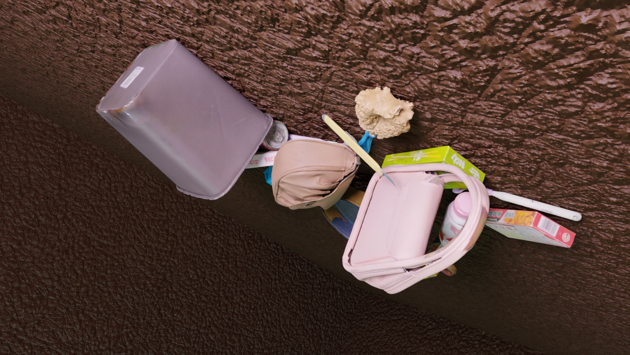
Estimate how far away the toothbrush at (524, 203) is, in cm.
70.8
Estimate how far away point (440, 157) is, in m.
0.72
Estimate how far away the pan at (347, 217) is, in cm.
90.2
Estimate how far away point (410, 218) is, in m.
0.62
